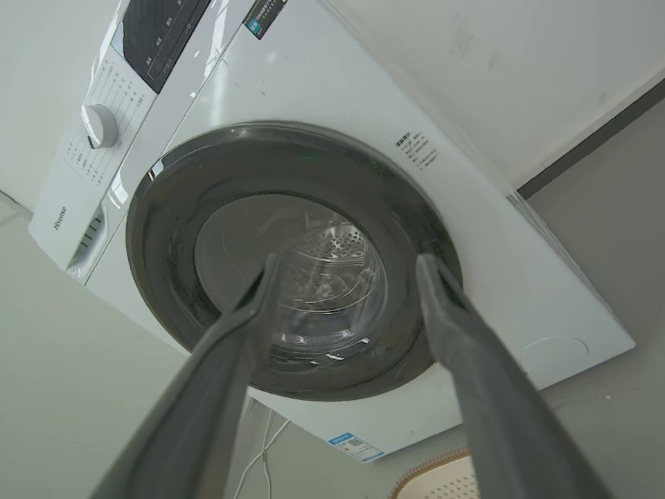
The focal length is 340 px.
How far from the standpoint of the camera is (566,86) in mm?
827

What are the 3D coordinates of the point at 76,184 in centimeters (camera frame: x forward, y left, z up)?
(51.3, 38.1, 9.7)

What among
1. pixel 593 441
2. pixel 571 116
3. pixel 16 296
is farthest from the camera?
pixel 16 296

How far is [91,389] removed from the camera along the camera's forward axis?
3.457 feet

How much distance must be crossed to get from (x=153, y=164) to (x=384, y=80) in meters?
0.324

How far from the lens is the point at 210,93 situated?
1.326 feet

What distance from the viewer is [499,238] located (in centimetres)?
43.5

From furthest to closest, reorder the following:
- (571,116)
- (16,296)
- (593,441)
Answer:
(16,296) → (571,116) → (593,441)

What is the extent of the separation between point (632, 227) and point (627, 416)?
38.8 centimetres

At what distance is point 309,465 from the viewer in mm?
1021

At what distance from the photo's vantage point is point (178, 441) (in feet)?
0.202

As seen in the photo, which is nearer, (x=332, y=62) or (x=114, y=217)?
(x=332, y=62)

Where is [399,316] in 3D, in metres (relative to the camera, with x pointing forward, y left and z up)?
(0.504, -0.097, -0.098)

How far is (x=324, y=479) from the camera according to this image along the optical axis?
3.030 feet

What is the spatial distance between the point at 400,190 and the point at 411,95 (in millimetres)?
101

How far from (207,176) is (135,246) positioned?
0.174 meters

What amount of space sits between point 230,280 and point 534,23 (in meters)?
0.890

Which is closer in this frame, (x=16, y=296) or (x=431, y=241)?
(x=431, y=241)

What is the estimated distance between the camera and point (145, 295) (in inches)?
22.03

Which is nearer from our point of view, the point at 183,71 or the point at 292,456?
the point at 183,71

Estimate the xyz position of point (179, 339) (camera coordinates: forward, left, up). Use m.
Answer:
(0.598, 0.263, -0.155)

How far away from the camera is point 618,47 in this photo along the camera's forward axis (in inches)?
30.08

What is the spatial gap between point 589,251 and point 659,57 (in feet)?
1.697
